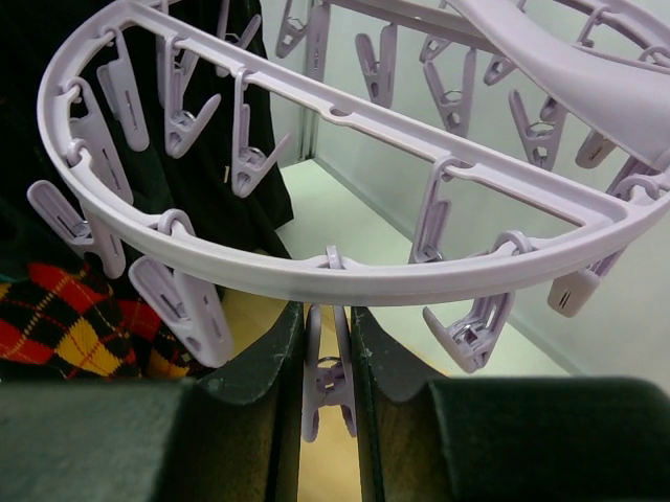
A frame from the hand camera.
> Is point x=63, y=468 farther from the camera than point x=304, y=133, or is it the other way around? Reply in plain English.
Measured from the camera, the farther of point x=63, y=468 and point x=304, y=133 is point x=304, y=133.
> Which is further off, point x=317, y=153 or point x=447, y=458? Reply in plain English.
Checking point x=317, y=153 against point x=447, y=458, the farther from the camera turns out to be point x=317, y=153.
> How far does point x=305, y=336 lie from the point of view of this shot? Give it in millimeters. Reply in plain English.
Seen from the camera, point x=305, y=336 lies at a depth of 106 millimetres.
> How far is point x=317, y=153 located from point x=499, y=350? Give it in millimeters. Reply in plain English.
Going straight from point x=317, y=153 to point x=499, y=350 covers 548 millimetres.
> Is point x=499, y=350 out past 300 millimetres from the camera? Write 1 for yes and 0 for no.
1
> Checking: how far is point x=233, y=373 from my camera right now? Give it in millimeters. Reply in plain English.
The z-distance from the camera to point x=233, y=373 is 82 millimetres.
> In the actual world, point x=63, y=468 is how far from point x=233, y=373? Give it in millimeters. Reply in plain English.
A straight line from point x=63, y=468 to point x=233, y=373 would be 53 millimetres long.
